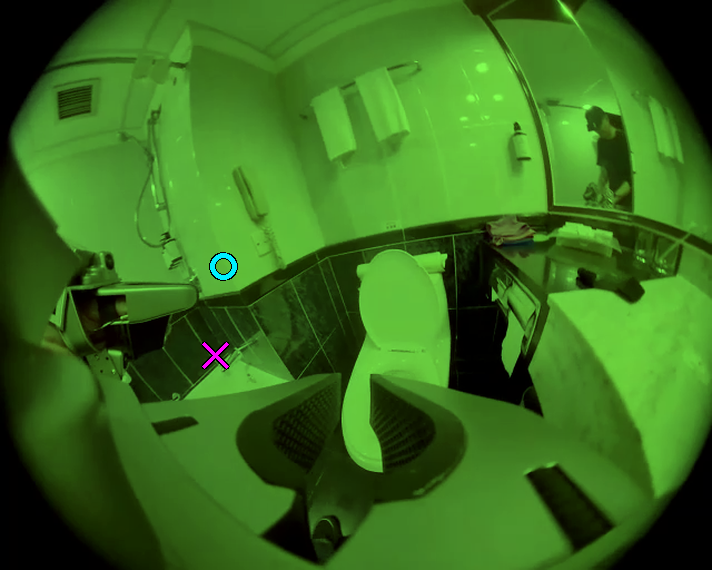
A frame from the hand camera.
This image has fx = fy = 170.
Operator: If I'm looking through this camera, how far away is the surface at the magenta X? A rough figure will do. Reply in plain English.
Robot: Roughly 94 cm from the viewpoint.
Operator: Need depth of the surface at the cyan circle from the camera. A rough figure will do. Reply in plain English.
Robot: Depth: 49 cm.
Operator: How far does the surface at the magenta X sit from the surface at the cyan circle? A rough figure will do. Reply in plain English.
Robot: Looks like 89 cm.
